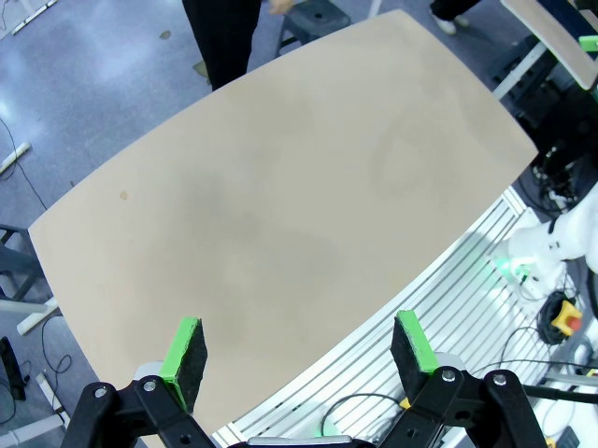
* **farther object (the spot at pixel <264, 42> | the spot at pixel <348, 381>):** the spot at pixel <264, 42>
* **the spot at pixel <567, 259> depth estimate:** 24.7 inches
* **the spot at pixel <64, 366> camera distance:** 51.3 inches
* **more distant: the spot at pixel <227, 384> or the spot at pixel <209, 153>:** the spot at pixel <209, 153>
